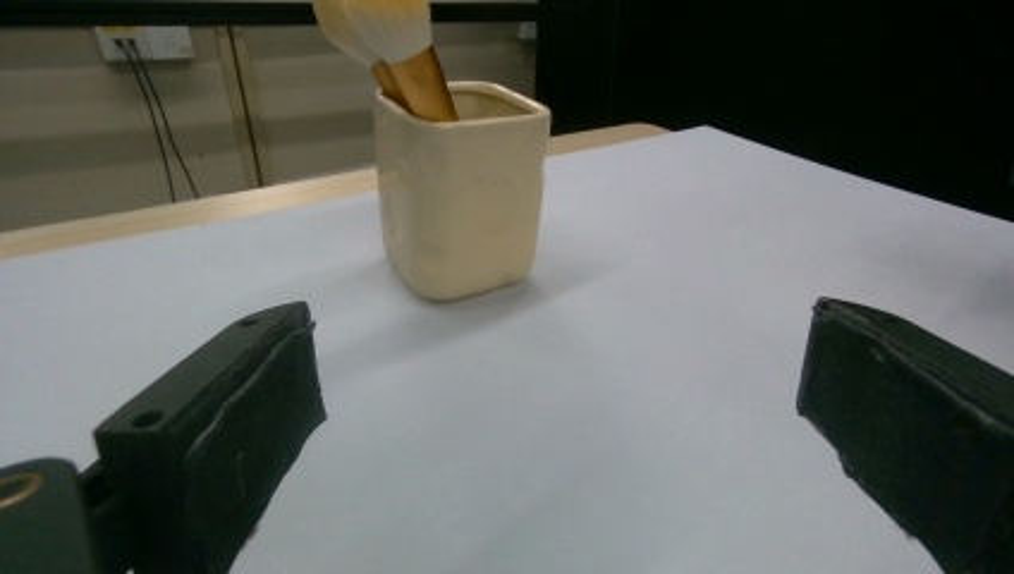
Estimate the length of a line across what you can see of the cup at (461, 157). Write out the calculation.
True size ≈ 13.4 cm
Edges: (461, 82), (461, 297)
Size in the image = 297 - 82 = 215 px
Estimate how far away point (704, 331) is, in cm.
30.6
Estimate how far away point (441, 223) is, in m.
0.274
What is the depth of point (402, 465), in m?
0.214
